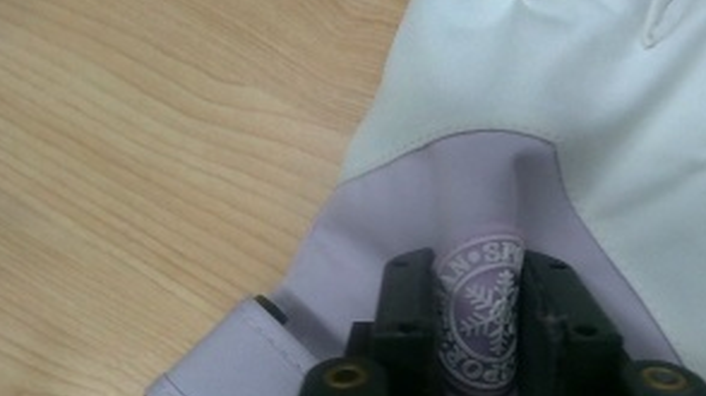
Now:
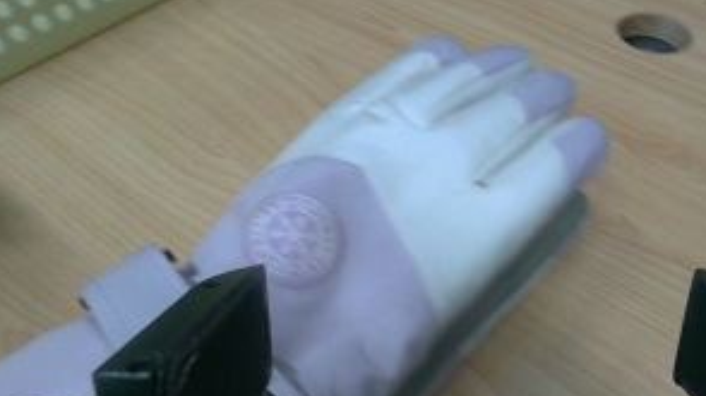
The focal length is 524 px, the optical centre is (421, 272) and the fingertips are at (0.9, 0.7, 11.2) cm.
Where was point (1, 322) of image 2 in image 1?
[3, 382]
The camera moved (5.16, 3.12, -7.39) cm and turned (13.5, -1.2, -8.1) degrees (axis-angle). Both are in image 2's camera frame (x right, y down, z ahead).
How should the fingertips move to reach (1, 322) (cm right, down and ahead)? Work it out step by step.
In image 1: (3, 382)
Lens distortion: small
With the camera's turn undone = (3, 382) rotated by (-13.5, 1.2, 8.1) degrees = (-27, 452)
Parallax in y = 452 - 322 = 130 px
Pixels from centre = 452 - 272 = 180 px
Depth = (focal length * move down - pixels from centre * move ahead) / parallax = (524 * 3.12 - 180 * (-7.39)) / 130 = (1634.88 - (-1330.2)) / 130 = 2965.08 / 130 = 22.8 cm
Right of the camera: about -18.5 cm
Down from the camera: about 2.2 cm
From the fingertips = (right, down, depth) - fingertips = (-18.5, 2.2, 22.8) - (0.9, 0.7, 11.2) = (-19.4, 1.5, 11.6) cm
Is that point where the fingertips would close? no
